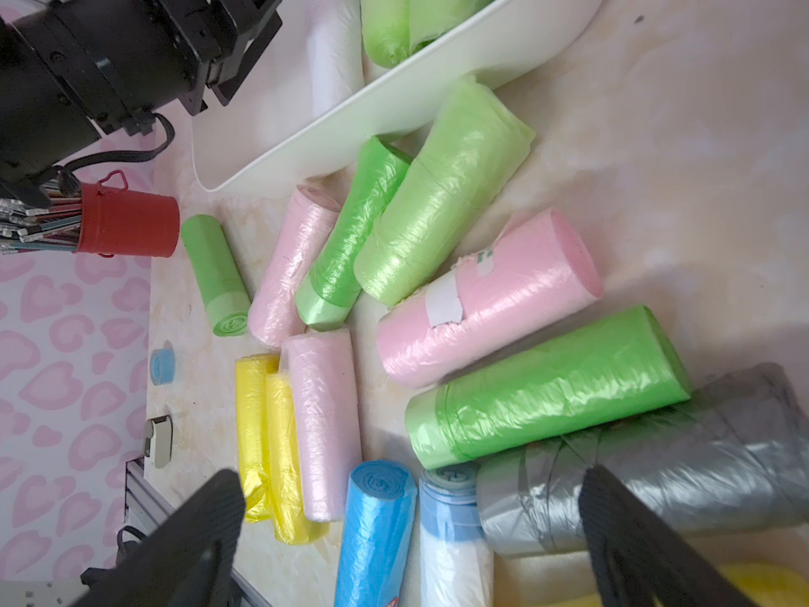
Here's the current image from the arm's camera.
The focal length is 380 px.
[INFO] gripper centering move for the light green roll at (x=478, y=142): 1.5 inches right / 2.2 inches up
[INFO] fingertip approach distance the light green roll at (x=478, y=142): 5.9 inches
